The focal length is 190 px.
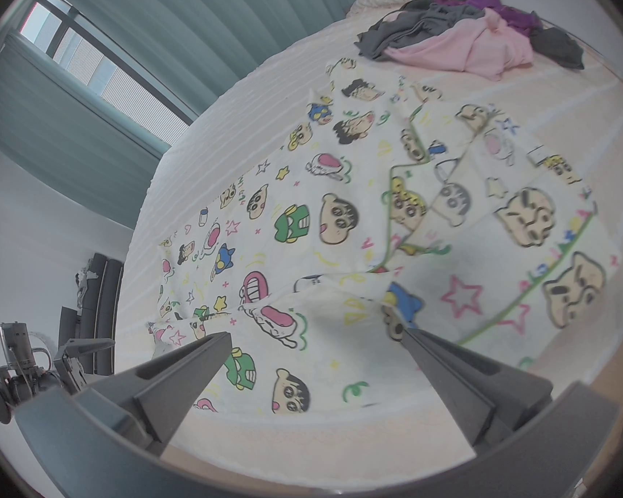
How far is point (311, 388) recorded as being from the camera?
126mm

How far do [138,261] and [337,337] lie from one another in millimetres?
680

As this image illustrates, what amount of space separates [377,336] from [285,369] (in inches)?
3.28

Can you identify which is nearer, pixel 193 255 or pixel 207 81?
pixel 193 255

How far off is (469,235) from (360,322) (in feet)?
0.320

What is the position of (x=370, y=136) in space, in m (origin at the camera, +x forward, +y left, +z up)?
(0.195, -0.070, 0.132)

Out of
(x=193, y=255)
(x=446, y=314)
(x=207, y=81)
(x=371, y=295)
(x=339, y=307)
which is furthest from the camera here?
(x=207, y=81)

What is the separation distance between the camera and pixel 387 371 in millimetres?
107

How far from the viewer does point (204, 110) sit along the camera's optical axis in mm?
1141

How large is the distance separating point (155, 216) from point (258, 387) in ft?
2.210

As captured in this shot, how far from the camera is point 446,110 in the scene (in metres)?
0.139

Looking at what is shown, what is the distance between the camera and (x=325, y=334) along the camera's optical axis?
14.0cm

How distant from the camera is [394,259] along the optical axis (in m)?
0.136

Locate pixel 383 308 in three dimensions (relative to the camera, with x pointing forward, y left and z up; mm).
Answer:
(122, -50, -41)

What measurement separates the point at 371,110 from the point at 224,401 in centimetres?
38.4

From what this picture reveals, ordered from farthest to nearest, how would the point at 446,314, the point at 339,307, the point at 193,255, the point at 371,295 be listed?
the point at 193,255 → the point at 339,307 → the point at 371,295 → the point at 446,314

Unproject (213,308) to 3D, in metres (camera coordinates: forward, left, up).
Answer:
(0.214, 0.123, -0.076)

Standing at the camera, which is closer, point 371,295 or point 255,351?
point 371,295

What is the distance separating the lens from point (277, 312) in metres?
0.163

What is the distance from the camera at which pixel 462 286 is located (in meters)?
0.093

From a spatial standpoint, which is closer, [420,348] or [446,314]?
[420,348]

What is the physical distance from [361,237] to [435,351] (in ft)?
0.363

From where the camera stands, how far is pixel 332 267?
15.7 centimetres
